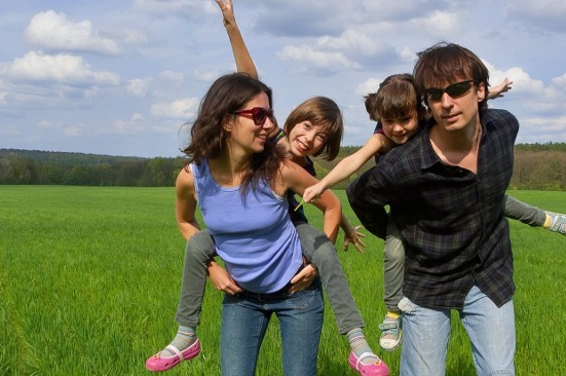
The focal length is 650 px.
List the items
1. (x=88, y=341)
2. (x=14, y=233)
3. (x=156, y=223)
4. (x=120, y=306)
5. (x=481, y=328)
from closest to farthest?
(x=481, y=328)
(x=88, y=341)
(x=120, y=306)
(x=14, y=233)
(x=156, y=223)

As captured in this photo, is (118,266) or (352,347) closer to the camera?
(352,347)

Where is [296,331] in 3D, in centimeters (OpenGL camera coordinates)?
(7, -70, -315)

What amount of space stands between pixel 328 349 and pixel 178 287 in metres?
4.28

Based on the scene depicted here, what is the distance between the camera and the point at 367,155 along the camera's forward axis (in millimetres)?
3266

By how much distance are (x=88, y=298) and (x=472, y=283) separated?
21.5 ft

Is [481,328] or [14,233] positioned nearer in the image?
[481,328]

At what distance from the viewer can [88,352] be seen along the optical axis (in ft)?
17.8

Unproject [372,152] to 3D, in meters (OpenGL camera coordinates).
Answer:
(0.46, 0.18, -3.29)

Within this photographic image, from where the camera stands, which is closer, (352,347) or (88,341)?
(352,347)

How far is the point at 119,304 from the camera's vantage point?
25.8ft

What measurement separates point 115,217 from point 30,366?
26.7 metres

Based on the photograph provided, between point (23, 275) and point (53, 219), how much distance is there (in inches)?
779

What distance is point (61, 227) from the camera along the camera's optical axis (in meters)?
23.9

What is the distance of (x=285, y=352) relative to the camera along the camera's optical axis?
125 inches

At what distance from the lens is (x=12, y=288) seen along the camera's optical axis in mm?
9639

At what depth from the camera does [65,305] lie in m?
7.80

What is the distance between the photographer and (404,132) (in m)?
3.21

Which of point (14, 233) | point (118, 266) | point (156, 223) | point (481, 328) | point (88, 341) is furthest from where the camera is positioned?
point (156, 223)

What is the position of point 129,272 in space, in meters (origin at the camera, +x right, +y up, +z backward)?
(-2.54, -1.41, -10.98)

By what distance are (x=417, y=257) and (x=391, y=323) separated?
22.1 inches

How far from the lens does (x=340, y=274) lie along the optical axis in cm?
319

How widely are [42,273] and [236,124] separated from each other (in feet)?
28.9
